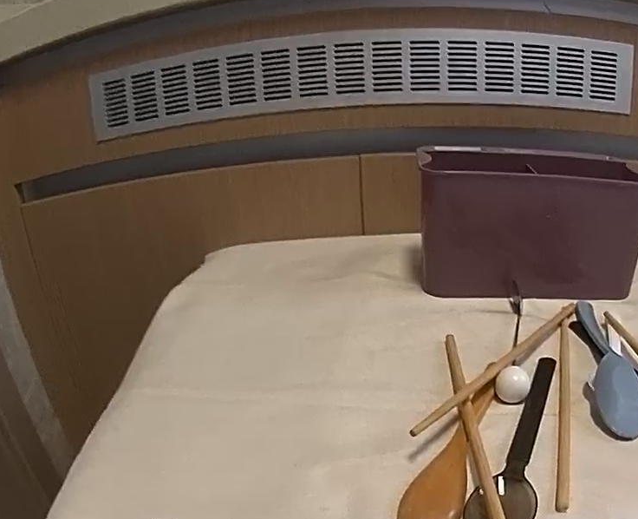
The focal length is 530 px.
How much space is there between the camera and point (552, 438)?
0.841 feet

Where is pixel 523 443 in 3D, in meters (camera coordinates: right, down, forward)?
(0.106, 0.095, 0.253)

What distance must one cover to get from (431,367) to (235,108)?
1.191ft

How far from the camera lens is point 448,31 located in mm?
500

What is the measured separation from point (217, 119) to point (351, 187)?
0.166 meters

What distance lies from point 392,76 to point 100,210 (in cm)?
37.2

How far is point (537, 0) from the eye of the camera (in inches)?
18.62

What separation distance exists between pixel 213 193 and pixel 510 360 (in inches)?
15.58

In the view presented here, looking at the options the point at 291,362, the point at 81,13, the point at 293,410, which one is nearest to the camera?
the point at 293,410

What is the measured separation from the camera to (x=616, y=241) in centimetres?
37.7

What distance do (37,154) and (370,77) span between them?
414mm

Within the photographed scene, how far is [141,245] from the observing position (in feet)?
2.070

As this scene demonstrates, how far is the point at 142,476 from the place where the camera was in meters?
0.269

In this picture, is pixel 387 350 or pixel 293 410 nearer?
pixel 293 410

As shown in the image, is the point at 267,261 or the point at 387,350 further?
the point at 267,261

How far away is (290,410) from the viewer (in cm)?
31.1

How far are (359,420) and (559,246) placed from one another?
0.216 m

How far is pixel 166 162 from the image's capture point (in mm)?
599

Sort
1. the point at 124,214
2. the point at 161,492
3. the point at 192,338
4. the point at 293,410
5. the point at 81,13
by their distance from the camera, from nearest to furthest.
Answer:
the point at 161,492, the point at 293,410, the point at 192,338, the point at 81,13, the point at 124,214

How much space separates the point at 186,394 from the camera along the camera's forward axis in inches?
13.35

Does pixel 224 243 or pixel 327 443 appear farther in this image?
pixel 224 243

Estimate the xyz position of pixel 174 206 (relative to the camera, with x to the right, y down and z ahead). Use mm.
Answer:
(-169, -66, 609)

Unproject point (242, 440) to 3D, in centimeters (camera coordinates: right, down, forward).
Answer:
(-4.6, 10.1, 29.0)
